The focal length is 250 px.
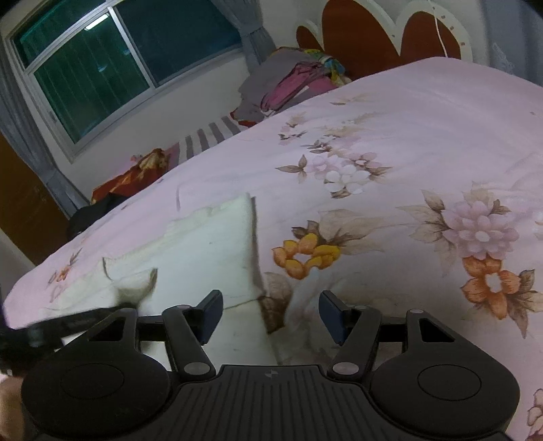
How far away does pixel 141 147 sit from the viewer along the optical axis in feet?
5.337

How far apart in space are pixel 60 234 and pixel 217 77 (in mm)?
1865

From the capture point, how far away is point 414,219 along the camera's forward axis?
214mm

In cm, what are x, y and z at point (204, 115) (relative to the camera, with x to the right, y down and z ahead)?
(-50.1, -88.0, 165.6)

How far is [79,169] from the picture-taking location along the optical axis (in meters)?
1.496

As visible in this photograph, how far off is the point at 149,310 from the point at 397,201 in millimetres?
296

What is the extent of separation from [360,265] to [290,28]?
6.352ft

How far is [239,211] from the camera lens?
31.4cm

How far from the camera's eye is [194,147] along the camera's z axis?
1.427m

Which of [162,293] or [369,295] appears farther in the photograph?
[162,293]

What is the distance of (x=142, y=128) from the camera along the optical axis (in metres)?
1.554

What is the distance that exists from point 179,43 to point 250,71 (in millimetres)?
579

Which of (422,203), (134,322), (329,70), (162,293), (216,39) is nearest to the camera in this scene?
(134,322)

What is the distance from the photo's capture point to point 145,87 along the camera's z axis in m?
1.423

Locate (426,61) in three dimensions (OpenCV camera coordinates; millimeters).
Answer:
(453, -514, 506)

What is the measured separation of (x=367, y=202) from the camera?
256 mm

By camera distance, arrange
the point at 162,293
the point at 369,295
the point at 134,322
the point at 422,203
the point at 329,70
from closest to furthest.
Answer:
the point at 134,322 → the point at 369,295 → the point at 422,203 → the point at 162,293 → the point at 329,70

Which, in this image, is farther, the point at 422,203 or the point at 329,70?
the point at 329,70

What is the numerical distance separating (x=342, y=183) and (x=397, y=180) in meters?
0.067

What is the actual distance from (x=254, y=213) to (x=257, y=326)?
5.83 inches

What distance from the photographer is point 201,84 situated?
5.001 feet

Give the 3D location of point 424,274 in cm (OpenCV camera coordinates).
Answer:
(12.3, 3.2, 17.5)

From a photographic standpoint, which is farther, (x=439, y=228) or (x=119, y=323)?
(x=439, y=228)
